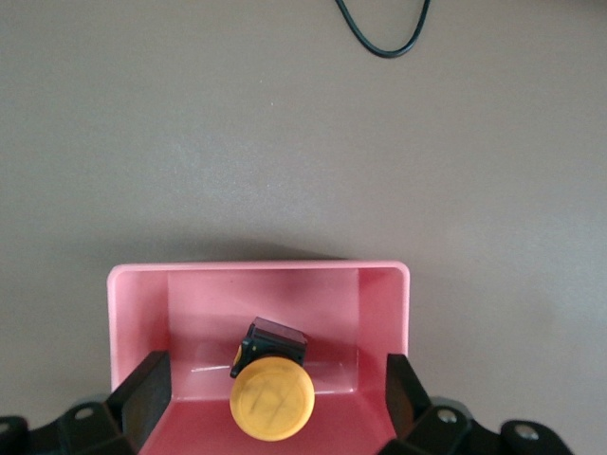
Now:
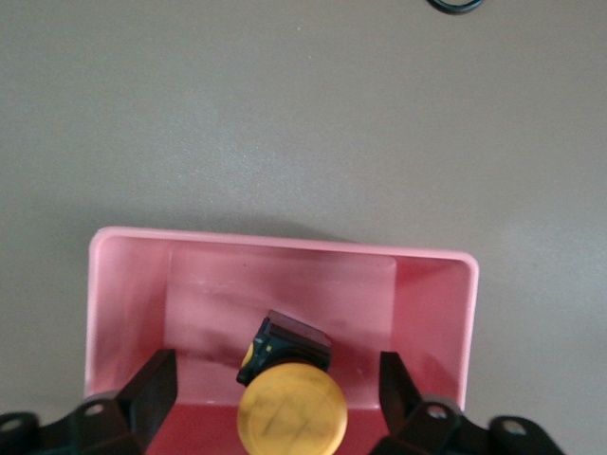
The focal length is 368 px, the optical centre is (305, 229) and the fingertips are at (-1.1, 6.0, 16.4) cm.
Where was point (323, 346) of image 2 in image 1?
[300, 343]
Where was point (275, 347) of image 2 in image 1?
[259, 347]
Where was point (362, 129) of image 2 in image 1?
[321, 159]
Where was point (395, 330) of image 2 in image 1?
[360, 325]
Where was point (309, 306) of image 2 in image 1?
[288, 311]
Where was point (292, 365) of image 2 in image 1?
[270, 359]
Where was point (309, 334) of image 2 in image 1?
[288, 334]
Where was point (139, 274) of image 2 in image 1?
[147, 297]
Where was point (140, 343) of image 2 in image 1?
[152, 348]
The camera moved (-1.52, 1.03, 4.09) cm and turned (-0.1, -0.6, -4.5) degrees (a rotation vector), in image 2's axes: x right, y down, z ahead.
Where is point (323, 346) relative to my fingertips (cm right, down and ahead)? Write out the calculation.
Same point in image 1: (300, 343)
Lens distortion: small
With the camera's turn undone = (300, 343) rotated by (0.1, 0.6, 4.5) degrees = (295, 342)
Shift in x = 295 - 323 = -28 px
Pixels from centre = 295 - 305 = -10 px
Depth = (focal length · move right - pixels from centre · move ahead) / shift = (368 · (-1.52) - (-10) · 4.09) / (-28) = (-559.36 - (-40.9)) / (-28) = -518.46 / (-28) = 18.5 cm
Right of the camera = (x - centre x) · depth / focal length = (323 - 305) · 18.5 / 368 = 0.9 cm
Down from the camera = (y - centre y) · depth / focal length = (346 - 229) · 18.5 / 368 = 5.9 cm
From the fingertips = (right, down, depth) - fingertips = (0.9, 5.9, 18.5) - (-1.1, 6.0, 16.4) = (2.0, -0.1, 2.1) cm
If I closed now, would that point be between the fingertips? no
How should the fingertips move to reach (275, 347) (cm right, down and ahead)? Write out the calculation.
Same point in image 1: (259, 347)
Lens distortion: small
With the camera's turn undone = (259, 347) rotated by (0.1, 0.6, 4.5) degrees = (254, 342)
Shift in x = 254 - 275 = -21 px
Pixels from centre = 254 - 305 = -51 px
Depth = (focal length · move right - pixels from centre · move ahead) / shift = (368 · (-1.52) - (-51) · 4.09) / (-21) = (-559.36 - (-208.59)) / (-21) = -350.77 / (-21) = 16.7 cm
Right of the camera = (x - centre x) · depth / focal length = (275 - 305) · 16.7 / 368 = -1.4 cm
Down from the camera = (y - centre y) · depth / focal length = (347 - 229) · 16.7 / 368 = 5.4 cm
From the fingertips = (right, down, depth) - fingertips = (-1.4, 5.4, 16.7) - (-1.1, 6.0, 16.4) = (-0.3, -0.6, 0.3) cm
If I closed now, would that point be between the fingertips? yes
